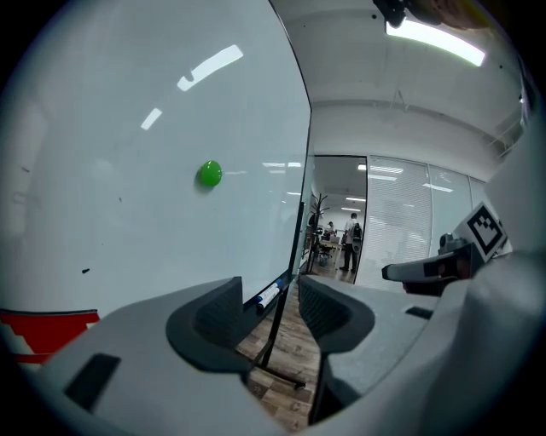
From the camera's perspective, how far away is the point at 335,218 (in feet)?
9.236

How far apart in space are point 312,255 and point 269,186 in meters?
2.402

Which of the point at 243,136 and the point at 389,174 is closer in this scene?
the point at 243,136

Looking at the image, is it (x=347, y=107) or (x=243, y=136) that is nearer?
(x=243, y=136)

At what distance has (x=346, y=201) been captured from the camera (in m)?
2.431

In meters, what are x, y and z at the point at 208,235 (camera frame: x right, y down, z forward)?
(-0.081, 0.027, 0.153)

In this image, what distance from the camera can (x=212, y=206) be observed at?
15.5cm

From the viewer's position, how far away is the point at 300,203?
22.62 inches

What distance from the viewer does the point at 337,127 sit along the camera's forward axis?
1.901 metres

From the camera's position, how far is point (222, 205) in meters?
0.169

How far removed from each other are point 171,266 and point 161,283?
21mm

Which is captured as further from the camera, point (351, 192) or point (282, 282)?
point (351, 192)

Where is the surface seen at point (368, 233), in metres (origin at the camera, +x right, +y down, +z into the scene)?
(1.388, 0.279, 1.585)

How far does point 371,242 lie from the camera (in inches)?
61.13

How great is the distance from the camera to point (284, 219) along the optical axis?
15.85 inches

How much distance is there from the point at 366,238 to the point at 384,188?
2.610 feet

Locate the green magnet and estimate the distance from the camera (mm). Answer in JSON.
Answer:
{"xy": [211, 174], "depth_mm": 138}
